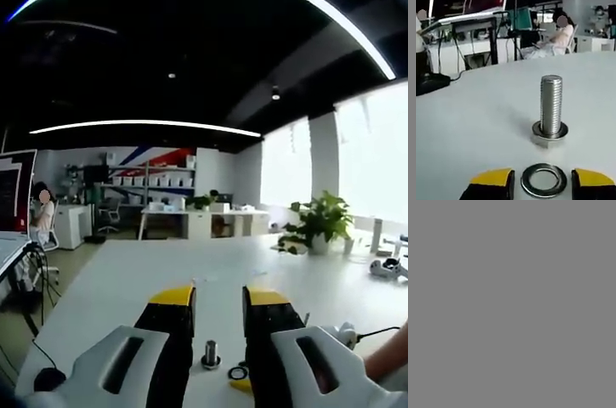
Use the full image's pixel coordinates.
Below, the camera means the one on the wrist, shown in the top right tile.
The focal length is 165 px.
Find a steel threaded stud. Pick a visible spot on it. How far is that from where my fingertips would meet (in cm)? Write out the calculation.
Where the fingertips would meet: pixel (551, 166), depth ≈ 12.8 cm
Steel threaded stud: pixel (550, 108), depth ≈ 13.7 cm
Ahead = object depth - fingertip depth = 13.7 - 12.8 = 0.9 cm
Right of the fingertips ≈ 0.0 cm
Down from the fingertips ≈ -4.8 cm
Distance = sqrt(ahead^2 + right^2 + down^2) = sqrt(0.9^2 + 0.0^2 + (-4.8)^2) = 4.9 cm
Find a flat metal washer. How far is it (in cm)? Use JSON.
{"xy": [543, 181], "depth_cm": 11.1}
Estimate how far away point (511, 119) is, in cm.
19.6
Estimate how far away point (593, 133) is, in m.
0.17
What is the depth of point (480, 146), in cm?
14.6
